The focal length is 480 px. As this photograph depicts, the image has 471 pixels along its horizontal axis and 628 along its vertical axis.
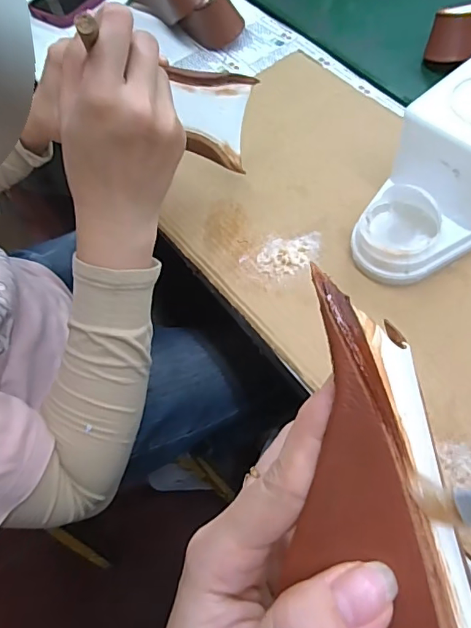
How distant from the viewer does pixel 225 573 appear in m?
0.148

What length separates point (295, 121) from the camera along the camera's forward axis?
54.3 cm

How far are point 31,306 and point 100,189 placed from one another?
263 mm

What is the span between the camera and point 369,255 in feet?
1.371

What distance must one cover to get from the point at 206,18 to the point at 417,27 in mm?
276

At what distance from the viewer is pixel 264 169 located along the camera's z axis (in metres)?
0.514

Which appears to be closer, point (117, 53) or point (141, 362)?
point (117, 53)

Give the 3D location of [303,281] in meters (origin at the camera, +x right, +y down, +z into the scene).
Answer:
(0.063, -0.029, 0.439)

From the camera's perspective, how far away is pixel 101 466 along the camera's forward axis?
33.6 cm

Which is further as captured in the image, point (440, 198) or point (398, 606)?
point (440, 198)

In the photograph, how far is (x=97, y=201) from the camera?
11.50 inches

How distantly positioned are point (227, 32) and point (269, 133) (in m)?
0.186

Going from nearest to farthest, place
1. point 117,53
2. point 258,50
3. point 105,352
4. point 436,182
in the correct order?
point 117,53, point 105,352, point 436,182, point 258,50

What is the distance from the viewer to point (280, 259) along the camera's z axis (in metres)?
0.454

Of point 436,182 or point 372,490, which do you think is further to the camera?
point 436,182

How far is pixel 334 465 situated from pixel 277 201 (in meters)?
0.390

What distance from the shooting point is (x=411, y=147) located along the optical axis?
404 mm

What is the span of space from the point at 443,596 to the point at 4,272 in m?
0.446

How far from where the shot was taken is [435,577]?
0.127 m

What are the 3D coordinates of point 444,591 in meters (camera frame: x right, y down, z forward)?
(0.058, 0.077, 0.126)

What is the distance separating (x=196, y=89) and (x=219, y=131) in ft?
0.153

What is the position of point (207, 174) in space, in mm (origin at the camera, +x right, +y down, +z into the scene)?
(-28, -146, 520)

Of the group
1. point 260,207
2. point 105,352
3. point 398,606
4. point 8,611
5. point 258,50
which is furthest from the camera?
point 8,611
